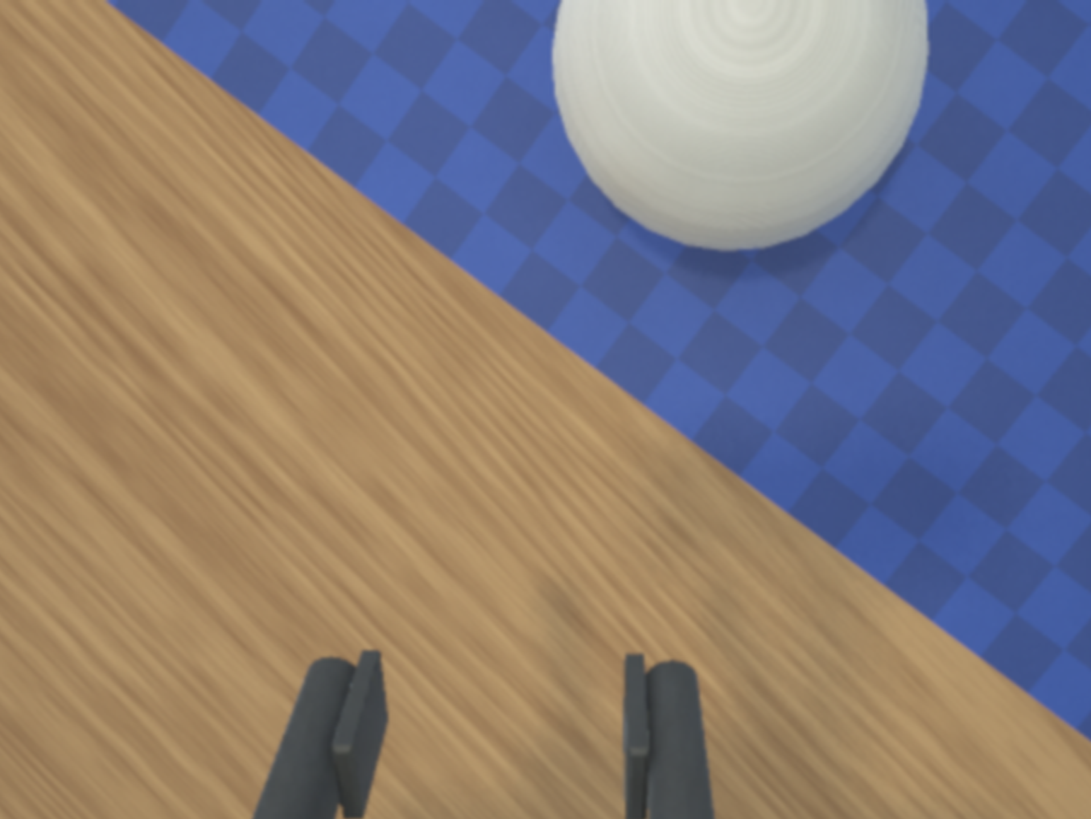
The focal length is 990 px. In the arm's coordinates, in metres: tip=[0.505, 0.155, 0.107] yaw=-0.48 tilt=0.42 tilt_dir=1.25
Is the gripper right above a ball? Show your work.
Ball: pixel (737, 107)
Going straight down, the gripper lands at: (589, 508)
Error right in the image ≈ 0.028 m
Error up in the image ≈ 0.078 m
Image right, in the arm's axes = (cos(yaw), sin(yaw)) = (cos(-0.48), sin(-0.48)) = (0.887, -0.462)
Image up, in the arm's axes = (-sin(yaw), cos(yaw)) = (0.462, 0.887)
Move = error right × image right + error up × image up = 0.028 × (0.887, -0.462) + 0.078 × (0.462, 0.887) = (0.061, 0.056) m
Goal = tip + move = (0.505, 0.155) + (0.061, 0.056) = (0.566, 0.211) m
Length of the move = √(0.061² + 0.056²) = 0.083 m
Lined up (within 0.02 m)? 0.083 ≥ 0.02, so no
